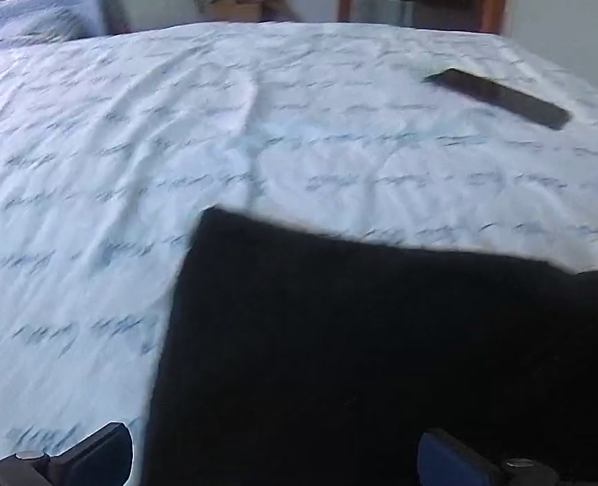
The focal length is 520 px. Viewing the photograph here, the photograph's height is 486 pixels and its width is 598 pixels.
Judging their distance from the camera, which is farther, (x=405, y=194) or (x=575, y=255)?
(x=405, y=194)

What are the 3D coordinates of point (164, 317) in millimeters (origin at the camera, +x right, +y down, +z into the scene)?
(-69, 37, 256)

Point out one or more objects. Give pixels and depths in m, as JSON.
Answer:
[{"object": "black phone", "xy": [495, 95], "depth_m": 0.516}, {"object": "white bedsheet", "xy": [10, 206], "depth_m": 0.330}, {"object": "black pants", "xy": [426, 350], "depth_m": 0.233}]

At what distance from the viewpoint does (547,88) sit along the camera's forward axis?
1.836 feet

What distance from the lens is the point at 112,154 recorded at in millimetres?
388

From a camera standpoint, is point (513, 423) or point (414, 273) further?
point (414, 273)

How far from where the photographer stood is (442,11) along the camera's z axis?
353.4 cm

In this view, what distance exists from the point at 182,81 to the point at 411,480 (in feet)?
1.486

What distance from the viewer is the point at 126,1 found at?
69.02 inches

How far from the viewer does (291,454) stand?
19.1cm

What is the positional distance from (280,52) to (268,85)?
0.116 meters

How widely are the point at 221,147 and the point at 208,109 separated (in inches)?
3.06

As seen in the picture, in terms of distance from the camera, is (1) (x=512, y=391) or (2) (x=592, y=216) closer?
(1) (x=512, y=391)

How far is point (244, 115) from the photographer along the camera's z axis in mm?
440

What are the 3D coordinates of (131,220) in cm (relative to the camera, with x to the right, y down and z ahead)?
(-10.8, -1.6, 32.0)

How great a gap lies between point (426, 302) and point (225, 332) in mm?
100

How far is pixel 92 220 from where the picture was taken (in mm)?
319

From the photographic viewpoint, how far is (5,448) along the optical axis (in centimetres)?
18.6
